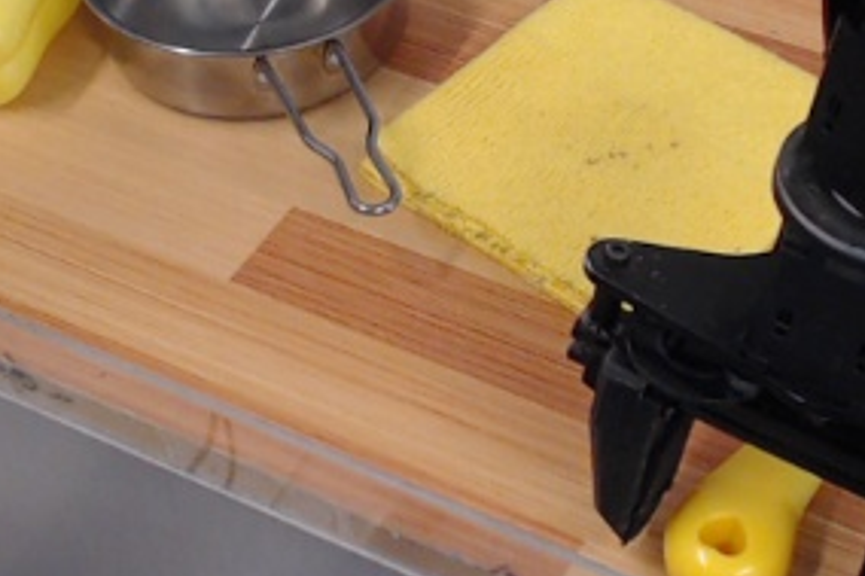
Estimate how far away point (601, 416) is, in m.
0.38
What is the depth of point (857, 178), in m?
0.32
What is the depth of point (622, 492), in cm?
39.2
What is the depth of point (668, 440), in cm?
39.0
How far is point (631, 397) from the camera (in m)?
0.37
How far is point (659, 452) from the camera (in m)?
0.39
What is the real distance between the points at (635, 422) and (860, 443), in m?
0.04
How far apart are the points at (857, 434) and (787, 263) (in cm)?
5.2
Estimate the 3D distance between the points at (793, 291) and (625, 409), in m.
0.05
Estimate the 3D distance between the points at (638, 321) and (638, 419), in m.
0.02
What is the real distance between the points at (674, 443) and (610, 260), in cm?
5.2
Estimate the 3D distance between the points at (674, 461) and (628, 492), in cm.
2.3
